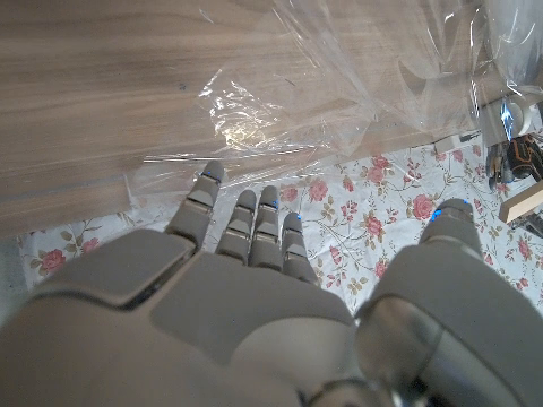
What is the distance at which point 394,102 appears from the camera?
0.39 m

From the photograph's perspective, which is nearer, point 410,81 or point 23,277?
point 410,81

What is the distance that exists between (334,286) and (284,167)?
37.9 centimetres

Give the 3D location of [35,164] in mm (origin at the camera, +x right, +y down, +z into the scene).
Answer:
(-250, -38, 294)

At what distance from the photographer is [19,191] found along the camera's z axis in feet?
1.16

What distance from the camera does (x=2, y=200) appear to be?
36.3 centimetres

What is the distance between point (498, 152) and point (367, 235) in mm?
382

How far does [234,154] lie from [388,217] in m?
0.59

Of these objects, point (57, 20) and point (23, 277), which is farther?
point (23, 277)

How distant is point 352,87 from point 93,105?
26.8 cm

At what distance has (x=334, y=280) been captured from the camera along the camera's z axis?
2.477ft

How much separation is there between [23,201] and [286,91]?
395 mm

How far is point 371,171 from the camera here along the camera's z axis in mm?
802

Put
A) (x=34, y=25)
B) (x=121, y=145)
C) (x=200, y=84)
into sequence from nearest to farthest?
1. (x=34, y=25)
2. (x=200, y=84)
3. (x=121, y=145)

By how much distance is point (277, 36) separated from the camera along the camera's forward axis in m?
0.20

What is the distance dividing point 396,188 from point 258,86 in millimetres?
709

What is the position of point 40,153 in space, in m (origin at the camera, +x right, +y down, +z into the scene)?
(-0.228, -0.046, 0.274)

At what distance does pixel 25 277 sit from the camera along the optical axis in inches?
23.77

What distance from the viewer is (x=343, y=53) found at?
0.785 feet

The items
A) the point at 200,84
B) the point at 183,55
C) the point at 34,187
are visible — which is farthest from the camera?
the point at 34,187

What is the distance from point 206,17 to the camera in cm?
17.0

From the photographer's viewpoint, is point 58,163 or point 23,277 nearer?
point 58,163

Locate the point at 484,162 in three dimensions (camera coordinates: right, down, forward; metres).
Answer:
(0.832, -0.149, 0.910)
